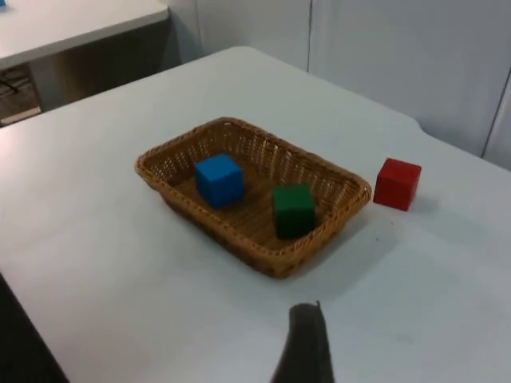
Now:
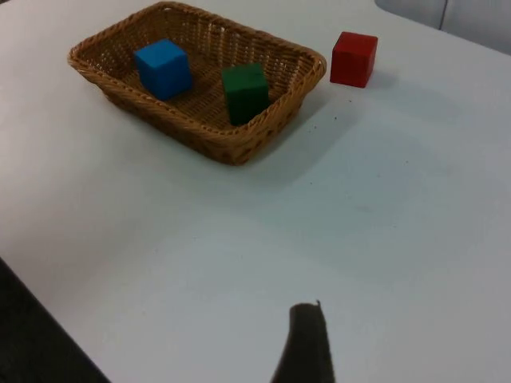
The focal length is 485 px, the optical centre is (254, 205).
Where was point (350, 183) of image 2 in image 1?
[389, 309]
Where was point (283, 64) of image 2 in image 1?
[329, 184]
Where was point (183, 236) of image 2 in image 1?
[224, 350]
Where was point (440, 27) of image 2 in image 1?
[482, 155]
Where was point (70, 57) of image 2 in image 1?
[137, 165]
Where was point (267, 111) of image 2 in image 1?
[312, 233]
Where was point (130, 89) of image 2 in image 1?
[188, 201]
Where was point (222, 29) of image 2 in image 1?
[275, 147]
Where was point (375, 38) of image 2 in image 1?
[419, 167]
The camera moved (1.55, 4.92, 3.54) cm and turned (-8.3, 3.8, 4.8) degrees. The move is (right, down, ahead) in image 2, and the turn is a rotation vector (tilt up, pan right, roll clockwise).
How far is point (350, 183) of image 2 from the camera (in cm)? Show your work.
Match in image 1: (389, 309)
Lens distortion: small
Without the rotation = (389, 309) rotated by (8.3, -3.8, -4.8) degrees = (358, 226)
Disparity in y = 226 - 183 = 43 px
Pixels from centre = 226 - 205 = 21 px
Depth = (focal length * move down - pixels from centre * move ahead) / disparity = (485 * 4.92 - 21 * 3.54) / 43 = (2386.2 - 74.34) / 43 = 2311.86 / 43 = 53.8 cm
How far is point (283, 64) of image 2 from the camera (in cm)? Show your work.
Match in image 1: (329, 184)
Lens distortion: small
Without the rotation = (329, 184) rotated by (8.3, -3.8, -4.8) degrees = (292, 108)
Disparity in y = 108 - 64 = 44 px
Pixels from centre = 108 - 205 = -97 px
Depth = (focal length * move down - pixels from centre * move ahead) / disparity = (485 * 4.92 - (-97) * 3.54) / 44 = (2386.2 - (-343.38)) / 44 = 2729.58 / 44 = 62.0 cm
